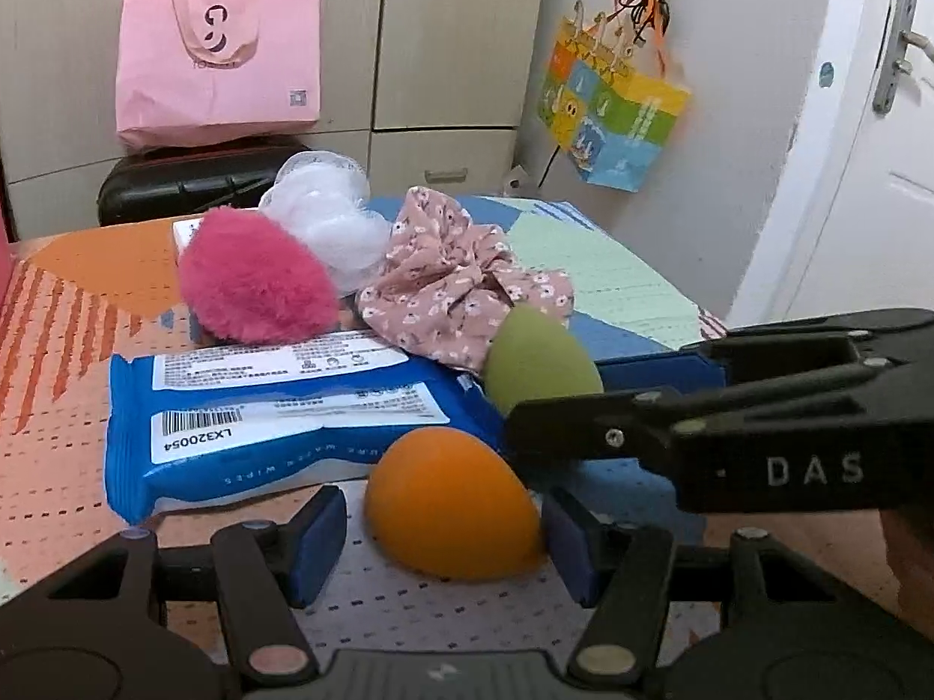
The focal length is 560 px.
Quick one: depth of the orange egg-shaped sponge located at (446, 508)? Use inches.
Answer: 5.4 in
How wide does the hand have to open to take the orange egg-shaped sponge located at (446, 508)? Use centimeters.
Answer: 4.5 cm
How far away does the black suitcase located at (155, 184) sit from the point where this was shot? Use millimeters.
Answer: 700 mm
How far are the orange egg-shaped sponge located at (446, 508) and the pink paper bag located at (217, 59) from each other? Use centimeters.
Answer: 81.5 cm
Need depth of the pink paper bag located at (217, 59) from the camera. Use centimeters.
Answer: 69.4 cm
